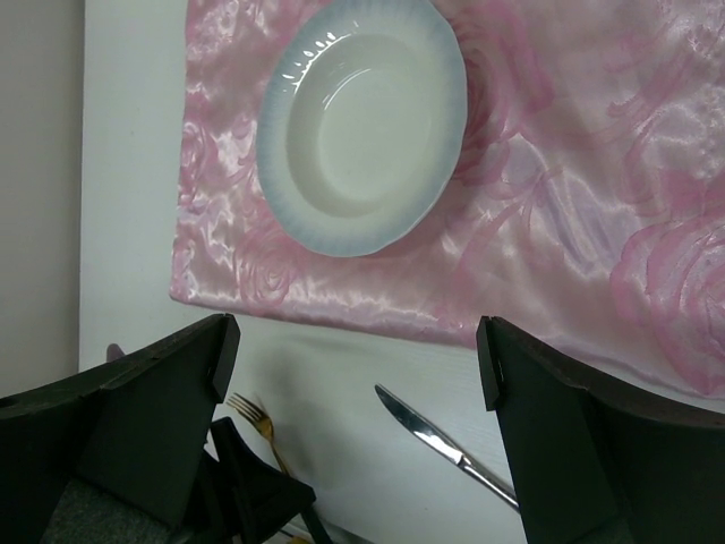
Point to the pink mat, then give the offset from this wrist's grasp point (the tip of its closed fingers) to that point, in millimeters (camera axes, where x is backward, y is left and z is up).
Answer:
[566, 170], offset (-136, -131, 82)

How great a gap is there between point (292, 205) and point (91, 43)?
0.558 m

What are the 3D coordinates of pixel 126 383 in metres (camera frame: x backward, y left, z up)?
(-0.089, 0.050, -0.023)

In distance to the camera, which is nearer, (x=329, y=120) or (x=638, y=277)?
(x=638, y=277)

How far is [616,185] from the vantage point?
0.269m

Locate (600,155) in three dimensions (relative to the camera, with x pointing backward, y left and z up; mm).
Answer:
(-275, -142, 70)

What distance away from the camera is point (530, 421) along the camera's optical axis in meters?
0.107

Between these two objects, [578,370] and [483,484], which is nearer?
[578,370]

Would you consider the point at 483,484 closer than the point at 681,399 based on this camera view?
No

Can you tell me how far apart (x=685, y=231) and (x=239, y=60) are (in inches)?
17.31

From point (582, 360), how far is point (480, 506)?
0.139m

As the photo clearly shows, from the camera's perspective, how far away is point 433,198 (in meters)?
0.302

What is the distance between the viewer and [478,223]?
1.057ft

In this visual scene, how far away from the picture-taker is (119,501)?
87mm

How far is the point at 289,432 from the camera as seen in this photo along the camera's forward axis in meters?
0.438

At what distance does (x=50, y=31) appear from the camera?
0.682m

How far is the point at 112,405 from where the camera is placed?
84 mm

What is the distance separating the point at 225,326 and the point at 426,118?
0.825ft
